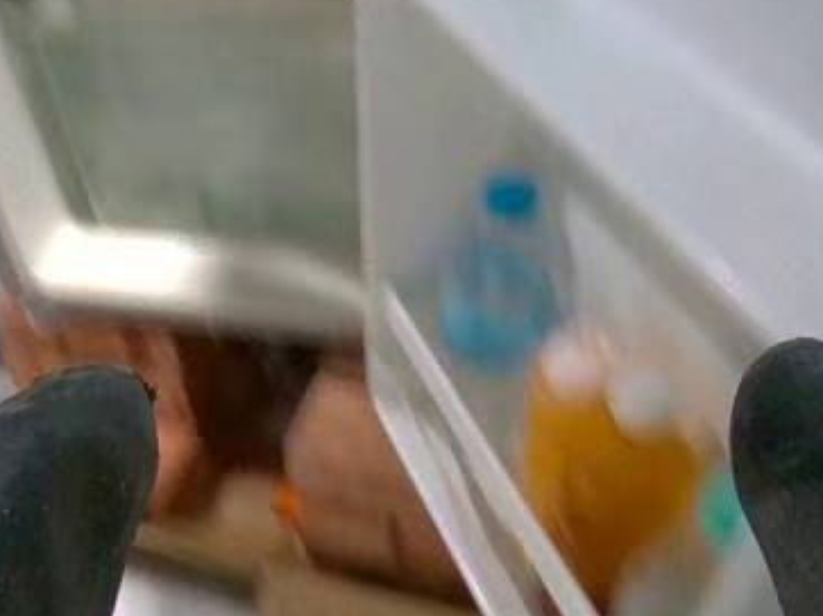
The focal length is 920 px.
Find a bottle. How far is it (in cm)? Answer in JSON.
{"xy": [497, 297], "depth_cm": 52.6}
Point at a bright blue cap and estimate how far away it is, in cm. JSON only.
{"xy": [511, 193], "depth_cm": 49.1}
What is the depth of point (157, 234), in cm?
88.1
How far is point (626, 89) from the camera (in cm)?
34.8
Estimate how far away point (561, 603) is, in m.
0.47
